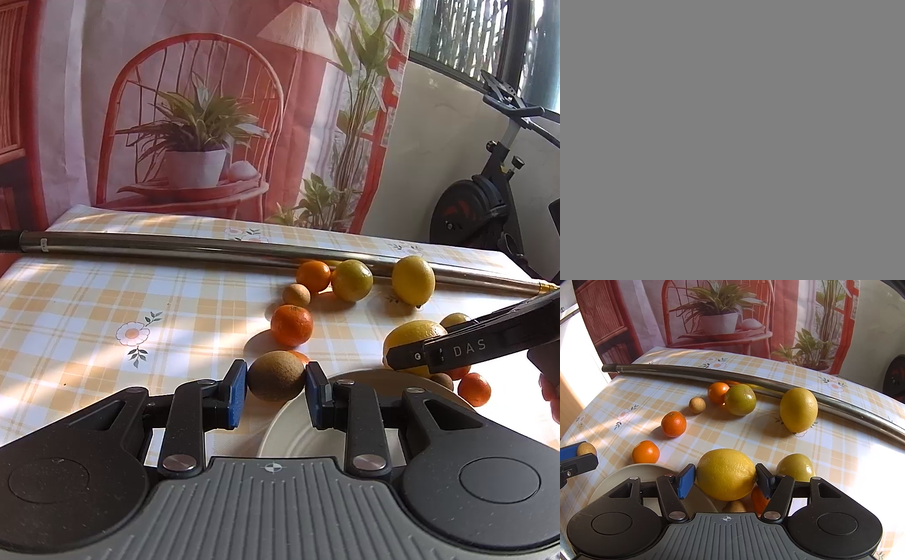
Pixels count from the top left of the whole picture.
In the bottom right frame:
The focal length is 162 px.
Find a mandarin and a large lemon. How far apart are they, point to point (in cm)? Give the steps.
Mandarin: at (717, 392), depth ≈ 24.5 cm
Large lemon: at (726, 473), depth ≈ 11.6 cm
Difference in the image plane ≈ 9.2 cm
Depth difference = 24.5 - 11.6 = 12.9 cm
Distance = √(difference in the image plane² + depth difference²) = √(9.2² + 12.9²) = 15.8 cm
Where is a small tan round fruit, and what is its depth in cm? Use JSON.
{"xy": [697, 404], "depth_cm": 24.1}
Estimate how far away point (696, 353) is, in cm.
40.7
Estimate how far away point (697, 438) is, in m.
0.229
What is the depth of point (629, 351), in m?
0.499
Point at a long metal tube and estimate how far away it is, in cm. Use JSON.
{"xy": [754, 379], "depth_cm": 25.5}
